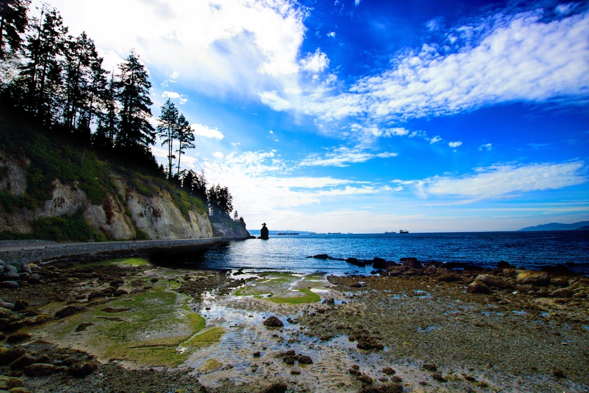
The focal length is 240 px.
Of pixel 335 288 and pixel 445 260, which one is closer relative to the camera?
pixel 335 288

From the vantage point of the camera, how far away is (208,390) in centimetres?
691

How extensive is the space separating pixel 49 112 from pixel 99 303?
39608 mm

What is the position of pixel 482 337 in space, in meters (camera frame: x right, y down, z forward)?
(8.50, 6.36, 10.95)

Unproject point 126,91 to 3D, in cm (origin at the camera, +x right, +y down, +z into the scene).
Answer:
(-3266, -2048, 4712)

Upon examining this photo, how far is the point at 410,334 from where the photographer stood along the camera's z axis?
11.2 meters

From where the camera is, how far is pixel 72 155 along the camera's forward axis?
35875 millimetres

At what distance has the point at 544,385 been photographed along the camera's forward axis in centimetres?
762

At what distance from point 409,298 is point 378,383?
12.0m

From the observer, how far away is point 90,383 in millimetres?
6859

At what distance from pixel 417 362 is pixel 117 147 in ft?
189

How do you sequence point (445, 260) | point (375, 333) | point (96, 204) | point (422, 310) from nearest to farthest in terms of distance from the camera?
1. point (375, 333)
2. point (422, 310)
3. point (96, 204)
4. point (445, 260)

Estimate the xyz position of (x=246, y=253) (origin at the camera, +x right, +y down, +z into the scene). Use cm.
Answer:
(-1017, 1211, 5141)

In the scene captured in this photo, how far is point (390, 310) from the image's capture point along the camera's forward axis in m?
14.8

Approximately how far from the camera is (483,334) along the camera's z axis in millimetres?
11281

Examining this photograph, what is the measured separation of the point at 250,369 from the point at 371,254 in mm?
47655

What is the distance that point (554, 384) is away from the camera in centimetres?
766

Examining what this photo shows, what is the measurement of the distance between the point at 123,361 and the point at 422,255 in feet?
174

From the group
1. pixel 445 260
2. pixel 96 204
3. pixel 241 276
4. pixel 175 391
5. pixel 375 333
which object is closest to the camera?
pixel 175 391

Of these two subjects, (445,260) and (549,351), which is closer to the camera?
(549,351)

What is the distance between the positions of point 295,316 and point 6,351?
434 inches

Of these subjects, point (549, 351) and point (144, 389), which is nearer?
point (144, 389)

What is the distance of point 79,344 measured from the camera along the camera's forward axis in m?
9.12
